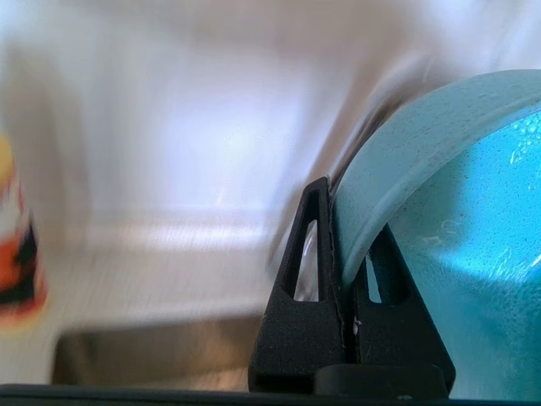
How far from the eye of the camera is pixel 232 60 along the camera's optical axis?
0.33 meters

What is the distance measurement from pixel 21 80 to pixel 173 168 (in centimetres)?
14.9

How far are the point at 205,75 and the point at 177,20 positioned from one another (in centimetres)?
5.2

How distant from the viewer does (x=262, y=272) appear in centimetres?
48.5

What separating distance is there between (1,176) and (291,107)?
0.819 feet

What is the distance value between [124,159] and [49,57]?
0.367ft

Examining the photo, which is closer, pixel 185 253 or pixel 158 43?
pixel 158 43

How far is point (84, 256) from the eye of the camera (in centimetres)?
43.6

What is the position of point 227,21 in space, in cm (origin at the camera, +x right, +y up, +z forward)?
(-3.5, 14.8, 30.2)

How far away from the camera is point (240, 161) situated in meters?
0.42

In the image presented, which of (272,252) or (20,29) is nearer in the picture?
(20,29)

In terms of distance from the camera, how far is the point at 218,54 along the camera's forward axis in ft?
1.05

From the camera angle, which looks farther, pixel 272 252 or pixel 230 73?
pixel 272 252

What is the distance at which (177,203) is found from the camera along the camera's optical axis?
1.442ft

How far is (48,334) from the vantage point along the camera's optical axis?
1.211 feet

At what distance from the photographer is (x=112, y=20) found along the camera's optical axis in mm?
284

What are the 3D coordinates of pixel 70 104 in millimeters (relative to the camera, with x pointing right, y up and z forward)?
(-170, 84, 325)

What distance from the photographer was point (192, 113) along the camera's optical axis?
0.36 meters

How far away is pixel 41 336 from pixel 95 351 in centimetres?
5.3

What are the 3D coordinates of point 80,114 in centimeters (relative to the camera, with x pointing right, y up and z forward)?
(-16.6, 7.8, 33.3)

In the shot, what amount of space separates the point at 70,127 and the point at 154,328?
0.22 metres
